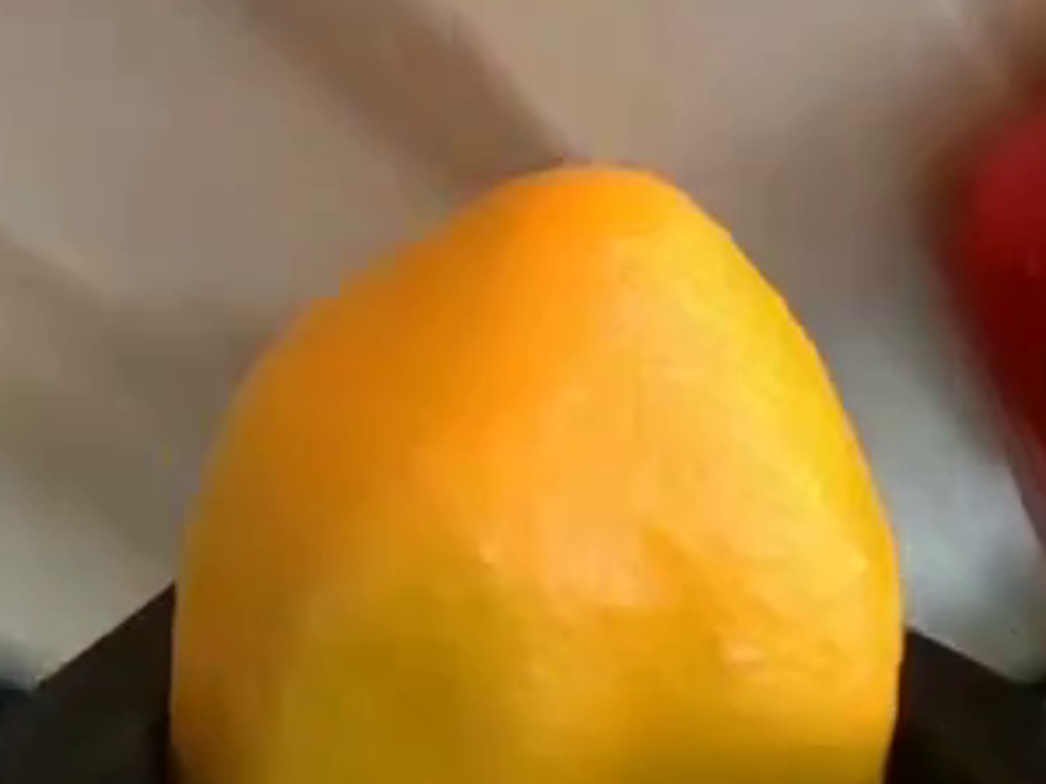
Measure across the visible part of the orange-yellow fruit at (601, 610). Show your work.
True size ≈ 4.9 cm
Edge pixels: (176, 610), (900, 610)
Apparent size = 900 - 176 = 724 px
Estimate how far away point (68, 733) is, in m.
0.072
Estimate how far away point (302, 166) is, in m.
0.107
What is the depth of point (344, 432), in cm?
7.5
